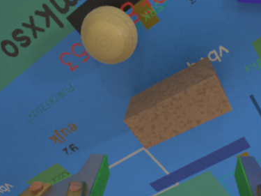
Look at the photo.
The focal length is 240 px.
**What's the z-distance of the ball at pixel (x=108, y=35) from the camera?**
14.1 cm.

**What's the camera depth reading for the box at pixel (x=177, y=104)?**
15.0 cm.

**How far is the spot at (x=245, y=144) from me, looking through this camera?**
19.8 cm.

